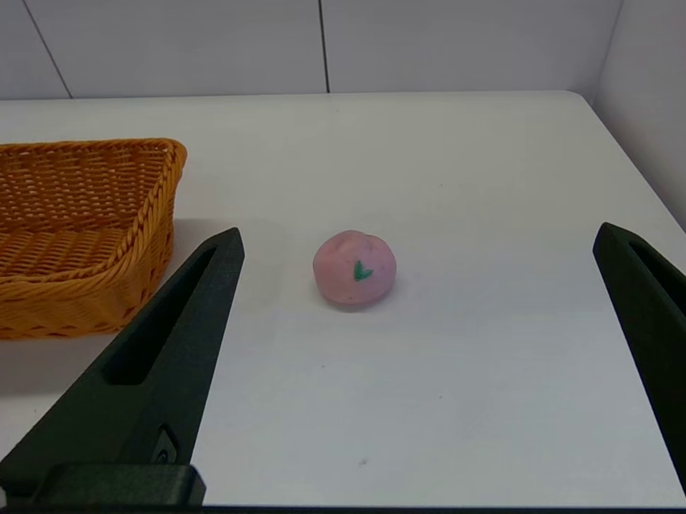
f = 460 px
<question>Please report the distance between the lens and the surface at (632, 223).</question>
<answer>Roughly 40.1 centimeters from the viewpoint.</answer>
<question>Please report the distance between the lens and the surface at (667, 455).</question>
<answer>Roughly 24.1 centimeters from the viewpoint.</answer>
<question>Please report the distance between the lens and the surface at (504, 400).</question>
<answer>Roughly 27.7 centimeters from the viewpoint.</answer>
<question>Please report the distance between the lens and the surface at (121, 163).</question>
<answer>Roughly 41.6 centimeters from the viewpoint.</answer>
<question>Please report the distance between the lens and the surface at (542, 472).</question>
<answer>Roughly 24.2 centimeters from the viewpoint.</answer>
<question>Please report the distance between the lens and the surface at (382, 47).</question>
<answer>Roughly 63.2 centimeters from the viewpoint.</answer>
